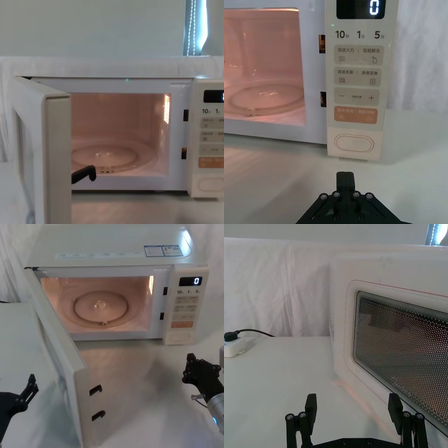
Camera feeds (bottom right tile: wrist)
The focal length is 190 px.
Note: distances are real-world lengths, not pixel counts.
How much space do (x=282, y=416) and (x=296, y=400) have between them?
4.2 cm

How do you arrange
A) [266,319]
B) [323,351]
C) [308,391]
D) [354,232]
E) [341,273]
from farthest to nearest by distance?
1. [354,232]
2. [266,319]
3. [323,351]
4. [308,391]
5. [341,273]

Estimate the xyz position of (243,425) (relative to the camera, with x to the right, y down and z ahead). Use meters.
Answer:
(-0.140, 0.137, 0.283)

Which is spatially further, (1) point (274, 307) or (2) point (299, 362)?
(1) point (274, 307)

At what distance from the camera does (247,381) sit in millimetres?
388

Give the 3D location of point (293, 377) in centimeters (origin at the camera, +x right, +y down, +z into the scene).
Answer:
(-9.1, 9.0, 40.3)

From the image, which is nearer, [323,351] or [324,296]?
[323,351]

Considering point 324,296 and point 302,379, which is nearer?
point 302,379

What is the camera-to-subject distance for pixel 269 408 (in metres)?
0.318

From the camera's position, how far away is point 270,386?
373 mm

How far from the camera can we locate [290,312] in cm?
66.1

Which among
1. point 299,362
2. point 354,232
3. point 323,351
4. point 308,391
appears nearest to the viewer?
point 308,391

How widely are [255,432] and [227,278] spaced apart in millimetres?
524

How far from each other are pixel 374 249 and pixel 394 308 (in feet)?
1.540

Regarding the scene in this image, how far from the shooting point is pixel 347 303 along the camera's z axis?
0.303m

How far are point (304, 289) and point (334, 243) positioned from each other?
7.02 inches

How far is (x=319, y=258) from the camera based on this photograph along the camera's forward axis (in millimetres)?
606

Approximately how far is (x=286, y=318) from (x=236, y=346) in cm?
21.5

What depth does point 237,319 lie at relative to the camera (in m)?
0.654

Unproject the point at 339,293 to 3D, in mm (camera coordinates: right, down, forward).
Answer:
(6, -73, 320)

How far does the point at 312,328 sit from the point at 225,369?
32.7 centimetres

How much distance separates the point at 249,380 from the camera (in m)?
0.391

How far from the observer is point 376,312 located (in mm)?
245
